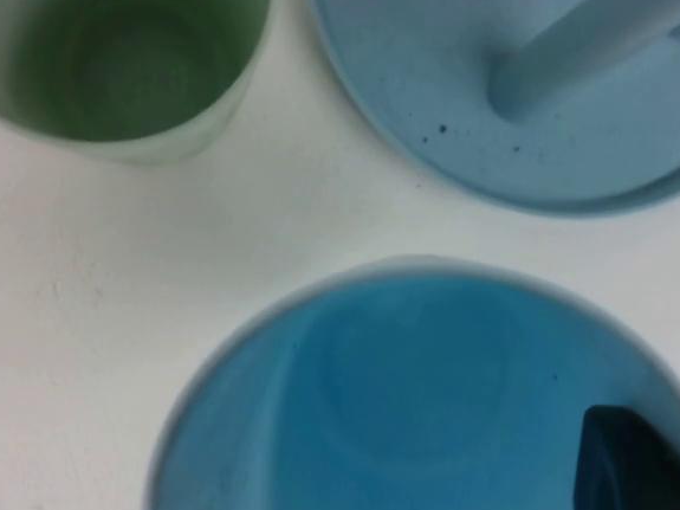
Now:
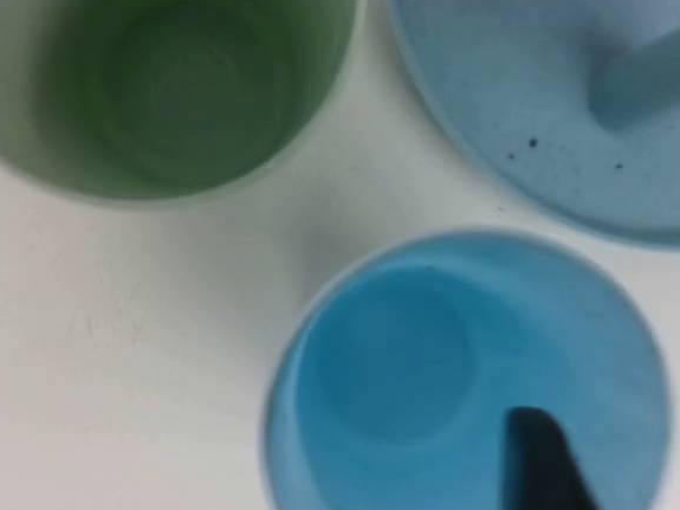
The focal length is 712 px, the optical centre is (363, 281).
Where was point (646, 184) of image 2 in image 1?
[540, 163]
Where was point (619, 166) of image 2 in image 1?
[516, 149]
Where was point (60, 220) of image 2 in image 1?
[29, 198]
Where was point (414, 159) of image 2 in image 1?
[342, 143]
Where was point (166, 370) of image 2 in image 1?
[124, 330]
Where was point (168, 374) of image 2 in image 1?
[126, 333]
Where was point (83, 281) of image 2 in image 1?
[49, 251]
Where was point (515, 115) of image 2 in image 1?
[427, 106]
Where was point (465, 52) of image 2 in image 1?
[383, 53]
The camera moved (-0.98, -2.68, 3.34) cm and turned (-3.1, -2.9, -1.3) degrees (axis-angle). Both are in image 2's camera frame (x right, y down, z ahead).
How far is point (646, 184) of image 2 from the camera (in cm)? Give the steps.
In image 1: (540, 163)
Lens distortion: small
Corrected for the turn = (540, 163) rotated by (3.1, 2.9, 1.3) degrees = (584, 126)
Parallax in x = 584 - 646 = -62 px
Pixels from centre = 584 - 363 = 221 px
Depth = (focal length * move right - pixels from centre * move ahead) / parallax = (712 * (-0.98) - 221 * 3.34) / (-62) = (-697.76 - 738.14) / (-62) = -1435.9 / (-62) = 23.2 cm
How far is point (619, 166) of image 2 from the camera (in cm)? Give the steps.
In image 1: (516, 149)
Lens distortion: small
Corrected for the turn = (516, 149) rotated by (3.1, 2.9, 1.3) degrees = (560, 111)
Parallax in x = 560 - 619 = -59 px
Pixels from centre = 560 - 363 = 197 px
Depth = (focal length * move right - pixels from centre * move ahead) / parallax = (712 * (-0.98) - 197 * 3.34) / (-59) = (-697.76 - 657.98) / (-59) = -1355.74 / (-59) = 23.0 cm
